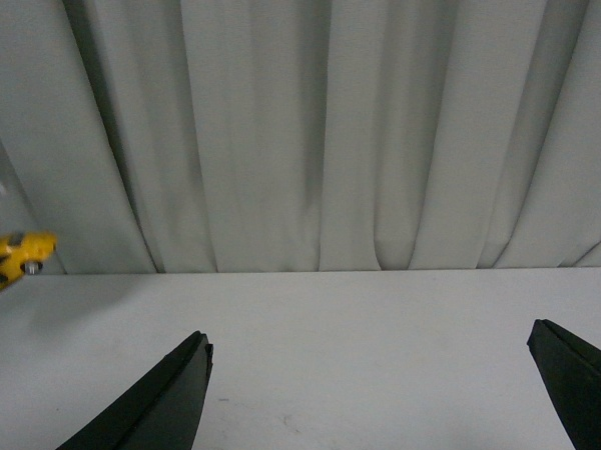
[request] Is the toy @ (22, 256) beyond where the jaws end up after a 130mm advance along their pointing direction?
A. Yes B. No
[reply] A.
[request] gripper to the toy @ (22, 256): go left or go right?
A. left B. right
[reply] A.
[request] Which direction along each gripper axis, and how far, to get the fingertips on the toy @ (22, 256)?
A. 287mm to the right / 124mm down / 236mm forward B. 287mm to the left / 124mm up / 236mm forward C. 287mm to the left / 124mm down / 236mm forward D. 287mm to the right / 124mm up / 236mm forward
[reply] C.
